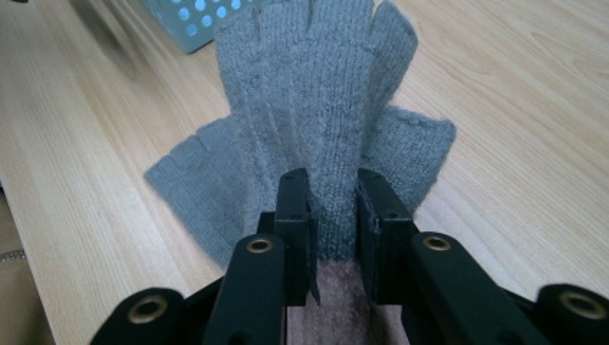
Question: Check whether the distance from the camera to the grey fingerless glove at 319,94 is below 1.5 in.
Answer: nope

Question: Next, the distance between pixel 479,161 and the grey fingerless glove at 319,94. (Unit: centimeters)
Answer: 17.3

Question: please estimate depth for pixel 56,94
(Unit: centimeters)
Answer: 27.3

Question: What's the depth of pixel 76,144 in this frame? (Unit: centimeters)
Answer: 24.9

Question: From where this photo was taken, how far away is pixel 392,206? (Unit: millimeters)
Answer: 77

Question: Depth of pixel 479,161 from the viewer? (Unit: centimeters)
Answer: 21.8

